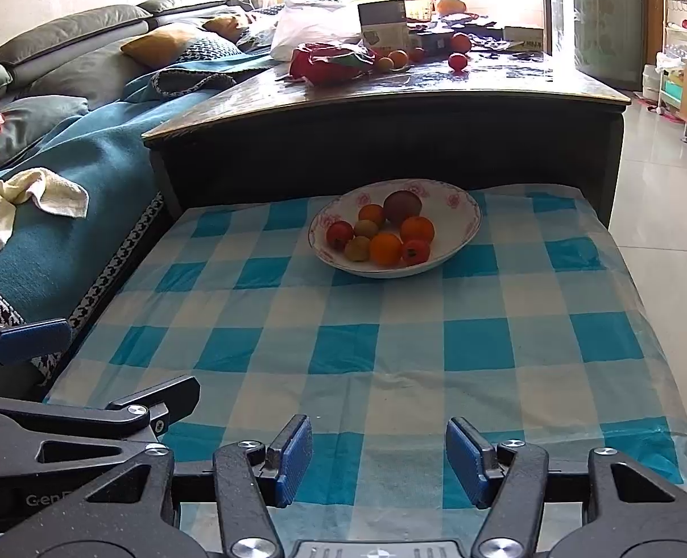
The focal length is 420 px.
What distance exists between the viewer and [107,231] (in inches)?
19.11

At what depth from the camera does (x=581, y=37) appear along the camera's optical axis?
2.110 meters

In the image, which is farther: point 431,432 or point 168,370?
point 168,370

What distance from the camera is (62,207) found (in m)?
0.421

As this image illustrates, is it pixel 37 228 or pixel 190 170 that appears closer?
pixel 37 228

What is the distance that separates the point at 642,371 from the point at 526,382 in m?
0.098

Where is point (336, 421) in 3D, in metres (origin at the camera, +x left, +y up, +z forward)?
(0.006, -0.103, 0.295)

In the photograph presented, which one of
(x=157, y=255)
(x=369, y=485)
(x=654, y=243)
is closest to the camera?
(x=369, y=485)

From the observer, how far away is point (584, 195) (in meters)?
0.478

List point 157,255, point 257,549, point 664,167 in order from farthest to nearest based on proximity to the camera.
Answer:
point 664,167 → point 157,255 → point 257,549

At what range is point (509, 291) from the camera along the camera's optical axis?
362 millimetres

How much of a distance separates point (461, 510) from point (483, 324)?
0.163 metres

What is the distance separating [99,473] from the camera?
0.305ft

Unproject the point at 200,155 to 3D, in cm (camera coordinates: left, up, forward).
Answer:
(20.1, 17.5, 55.3)

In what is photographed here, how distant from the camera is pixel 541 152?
0.459m

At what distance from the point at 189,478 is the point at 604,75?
10.138 feet

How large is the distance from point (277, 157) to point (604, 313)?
425 millimetres

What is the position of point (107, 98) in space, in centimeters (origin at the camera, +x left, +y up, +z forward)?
(74.1, 57.9, 108.3)

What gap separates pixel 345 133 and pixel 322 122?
32mm

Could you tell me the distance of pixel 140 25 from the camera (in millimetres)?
1432

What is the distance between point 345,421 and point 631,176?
134.4 centimetres

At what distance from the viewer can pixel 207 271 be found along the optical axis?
19.20 inches

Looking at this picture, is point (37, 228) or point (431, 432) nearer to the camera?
point (431, 432)
